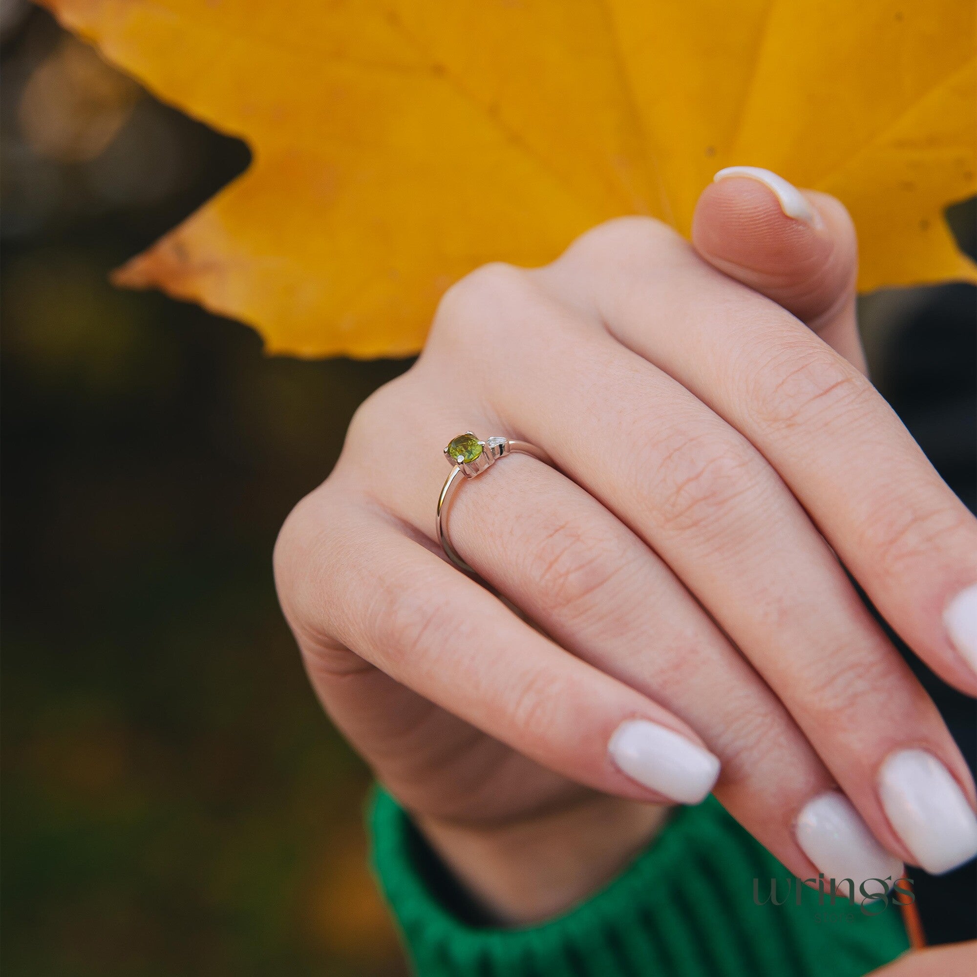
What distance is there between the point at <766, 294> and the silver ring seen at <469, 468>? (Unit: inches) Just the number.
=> 1.9
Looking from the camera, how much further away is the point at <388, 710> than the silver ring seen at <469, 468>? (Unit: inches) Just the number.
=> 1.3
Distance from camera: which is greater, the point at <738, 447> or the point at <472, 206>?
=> point at <472, 206>
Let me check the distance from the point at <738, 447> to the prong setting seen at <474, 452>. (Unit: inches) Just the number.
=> 1.3
